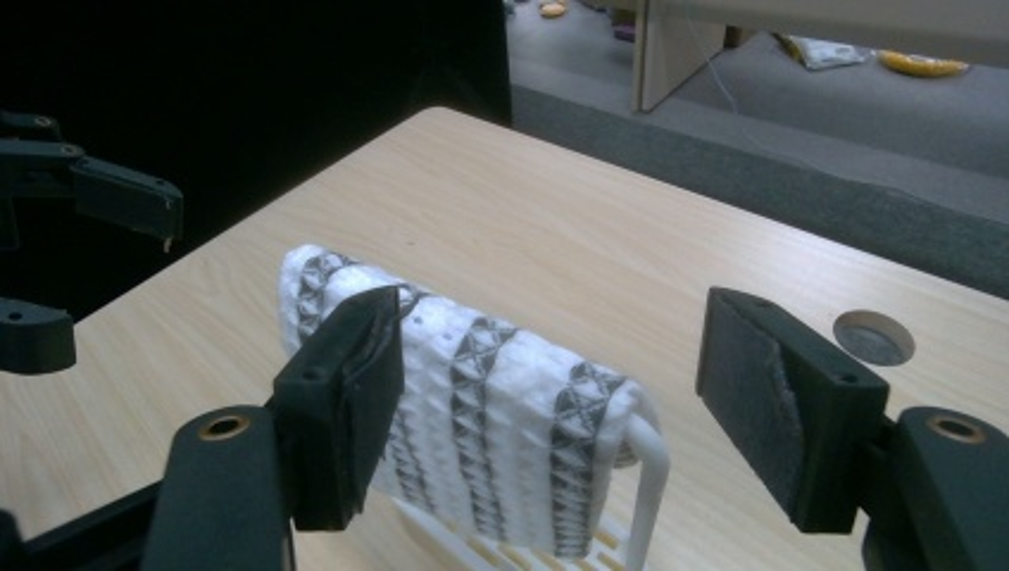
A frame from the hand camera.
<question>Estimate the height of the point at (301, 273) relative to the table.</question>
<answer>0.195 m</answer>
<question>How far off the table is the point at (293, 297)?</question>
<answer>0.187 m</answer>
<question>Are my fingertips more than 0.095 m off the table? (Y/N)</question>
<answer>Y</answer>
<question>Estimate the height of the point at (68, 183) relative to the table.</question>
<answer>0.217 m</answer>
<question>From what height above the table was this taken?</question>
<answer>0.318 m</answer>
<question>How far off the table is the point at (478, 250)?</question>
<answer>0.000 m</answer>
